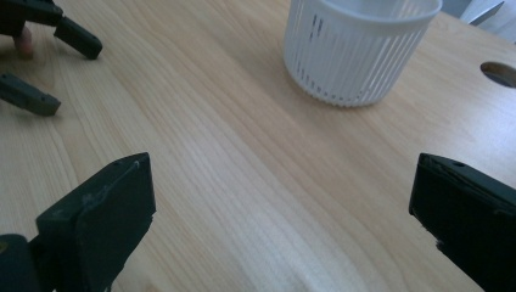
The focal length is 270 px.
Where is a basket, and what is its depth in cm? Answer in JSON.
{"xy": [358, 55], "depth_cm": 20.1}
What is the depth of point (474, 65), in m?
0.313
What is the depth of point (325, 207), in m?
0.192
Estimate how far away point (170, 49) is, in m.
0.298
